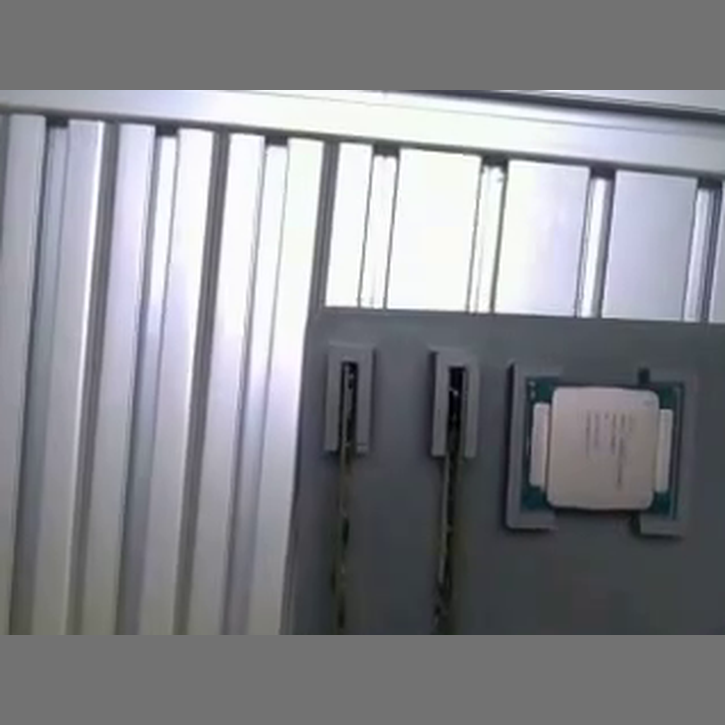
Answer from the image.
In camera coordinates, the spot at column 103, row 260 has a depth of 33 cm.
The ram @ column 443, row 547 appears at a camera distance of 31 cm.
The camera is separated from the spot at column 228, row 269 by 33 cm.
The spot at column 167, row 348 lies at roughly 33 cm from the camera.
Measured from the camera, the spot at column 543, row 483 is 31 cm away.
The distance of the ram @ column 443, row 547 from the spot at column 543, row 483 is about 4 cm.
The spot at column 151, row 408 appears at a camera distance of 33 cm.
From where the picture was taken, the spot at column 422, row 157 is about 33 cm away.
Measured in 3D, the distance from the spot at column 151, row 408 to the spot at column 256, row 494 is 5 cm.
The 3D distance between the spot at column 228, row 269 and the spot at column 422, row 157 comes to 8 cm.
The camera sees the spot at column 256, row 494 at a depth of 33 cm.
